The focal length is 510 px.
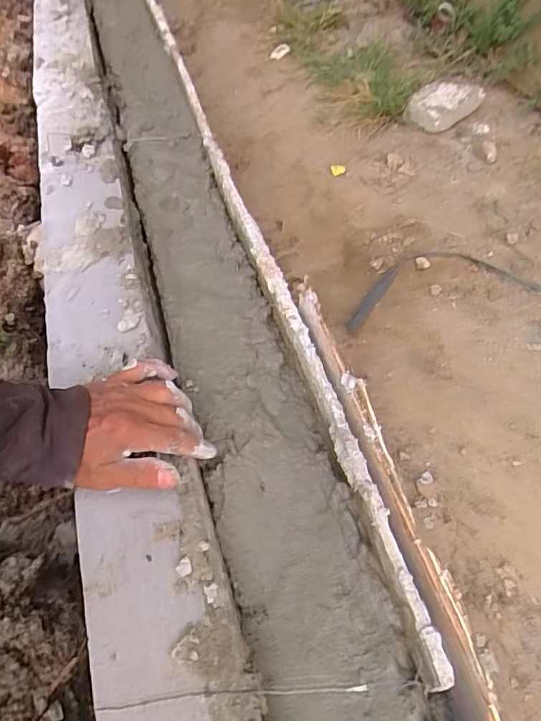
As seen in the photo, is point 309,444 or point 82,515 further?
point 309,444

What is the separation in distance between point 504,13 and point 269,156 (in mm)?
492

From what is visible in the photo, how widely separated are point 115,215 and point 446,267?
43.7 centimetres

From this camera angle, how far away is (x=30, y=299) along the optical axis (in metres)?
0.718

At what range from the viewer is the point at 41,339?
2.314 feet

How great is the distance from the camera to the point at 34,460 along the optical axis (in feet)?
1.197

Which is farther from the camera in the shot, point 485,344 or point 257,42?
point 257,42

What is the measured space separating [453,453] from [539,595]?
0.485ft

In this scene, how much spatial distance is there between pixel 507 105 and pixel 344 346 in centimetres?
62.4

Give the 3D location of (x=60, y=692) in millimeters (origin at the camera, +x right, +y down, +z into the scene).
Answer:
(-192, 304, 464)

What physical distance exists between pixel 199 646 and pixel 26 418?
19.6 cm

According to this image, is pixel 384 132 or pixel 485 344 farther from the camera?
pixel 384 132

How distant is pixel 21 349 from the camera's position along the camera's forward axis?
0.686 meters

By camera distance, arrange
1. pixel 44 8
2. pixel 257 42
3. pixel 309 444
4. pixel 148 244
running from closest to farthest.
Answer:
pixel 309 444, pixel 148 244, pixel 44 8, pixel 257 42

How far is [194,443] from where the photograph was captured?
1.339 ft

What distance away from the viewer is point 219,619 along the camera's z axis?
0.345 meters

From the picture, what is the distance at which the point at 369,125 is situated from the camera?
88.5cm

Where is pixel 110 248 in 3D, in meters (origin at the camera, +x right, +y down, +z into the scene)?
(-0.170, -0.120, 0.543)

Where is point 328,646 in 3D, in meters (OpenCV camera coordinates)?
(0.042, 0.205, 0.365)

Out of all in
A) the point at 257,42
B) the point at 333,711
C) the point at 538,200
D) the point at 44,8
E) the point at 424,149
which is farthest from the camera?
the point at 257,42

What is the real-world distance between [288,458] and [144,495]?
4.96 inches

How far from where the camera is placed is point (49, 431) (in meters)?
0.372

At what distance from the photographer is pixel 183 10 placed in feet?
4.026
